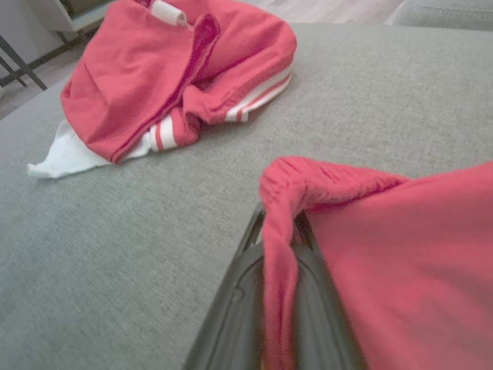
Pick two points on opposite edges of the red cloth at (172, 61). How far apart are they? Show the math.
True span ≈ 20.0 cm
Edge pixels: (63, 106), (278, 18)
Span in pixels = √((278 - 63)² + (106 - 18)²) = 232 px
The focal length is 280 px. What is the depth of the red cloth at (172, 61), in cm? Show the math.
Distance from the camera = focal length × true span / span in pixels = 280 × 20.0 / 232 = 24.1 cm
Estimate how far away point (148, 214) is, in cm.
17.3
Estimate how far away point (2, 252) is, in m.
0.191
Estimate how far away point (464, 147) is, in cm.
15.1
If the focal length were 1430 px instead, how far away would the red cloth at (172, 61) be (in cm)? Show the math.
Distance from the camera = focal length × true span / span in pixels = 1430 × 20.0 / 232 = 123.3 cm
